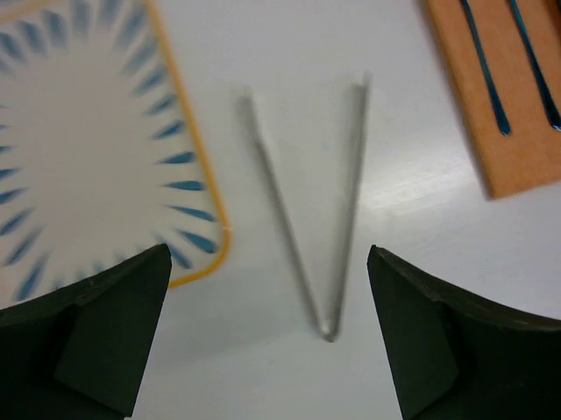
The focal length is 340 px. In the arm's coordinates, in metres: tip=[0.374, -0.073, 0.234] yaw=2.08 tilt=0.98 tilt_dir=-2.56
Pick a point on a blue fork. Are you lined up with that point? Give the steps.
Blue fork: at (544, 89)
Where the gripper would land if lowered straight down: (299, 250)
Error right in the image ≈ 0.253 m
Error up in the image ≈ 0.159 m
Image right, in the arm's axes = (cos(yaw), sin(yaw)) = (cos(2.08), sin(2.08)) = (-0.487, 0.873)
Image up, in the arm's axes = (-sin(yaw), cos(yaw)) = (-0.873, -0.487)
Move = error right * image right + error up * image up = 0.253 * (-0.487, 0.873) + 0.159 * (-0.873, -0.487) = (-0.262, 0.143) m
Goal = tip + move = (0.374, -0.073) + (-0.262, 0.143) = (0.112, 0.070) m
Distance to move = sqrt((-0.262)^2 + 0.143^2) = 0.298 m
Lined up (within 0.02 m)? 0.298 >= 0.02, so no
